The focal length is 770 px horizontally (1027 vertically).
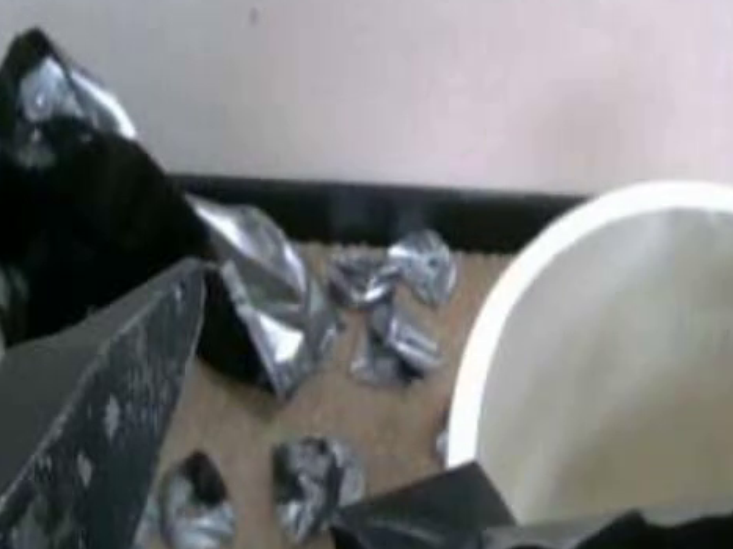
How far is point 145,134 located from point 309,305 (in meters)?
0.184

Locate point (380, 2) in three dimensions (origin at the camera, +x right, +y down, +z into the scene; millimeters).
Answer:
(10, -147, 550)

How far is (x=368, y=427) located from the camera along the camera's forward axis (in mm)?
583

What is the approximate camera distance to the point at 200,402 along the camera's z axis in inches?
22.93

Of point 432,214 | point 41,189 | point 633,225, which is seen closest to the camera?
point 633,225

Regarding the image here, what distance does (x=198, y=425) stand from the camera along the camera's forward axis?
0.573 meters

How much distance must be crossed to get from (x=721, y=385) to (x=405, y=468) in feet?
0.847

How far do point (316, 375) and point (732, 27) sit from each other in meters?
0.376

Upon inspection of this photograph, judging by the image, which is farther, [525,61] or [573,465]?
[525,61]

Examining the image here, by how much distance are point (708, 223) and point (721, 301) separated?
0.120ft

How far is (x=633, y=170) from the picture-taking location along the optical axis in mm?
634

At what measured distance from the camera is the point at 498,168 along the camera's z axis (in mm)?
634

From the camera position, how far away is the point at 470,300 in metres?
0.655

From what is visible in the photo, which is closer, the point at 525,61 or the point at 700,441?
the point at 700,441

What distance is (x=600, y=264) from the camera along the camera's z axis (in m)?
0.321

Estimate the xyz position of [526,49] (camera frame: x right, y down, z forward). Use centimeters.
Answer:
(12.1, -12.8, 56.9)

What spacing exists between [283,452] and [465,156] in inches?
9.06

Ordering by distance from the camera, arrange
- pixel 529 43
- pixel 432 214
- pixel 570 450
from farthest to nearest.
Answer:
pixel 432 214, pixel 529 43, pixel 570 450

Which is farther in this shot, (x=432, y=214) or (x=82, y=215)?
(x=432, y=214)

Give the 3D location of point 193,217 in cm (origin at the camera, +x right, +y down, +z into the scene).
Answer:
(-10.9, -2.8, 50.3)

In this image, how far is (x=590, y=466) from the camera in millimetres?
388

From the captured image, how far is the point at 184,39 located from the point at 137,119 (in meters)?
0.072

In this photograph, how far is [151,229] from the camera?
51.6 cm
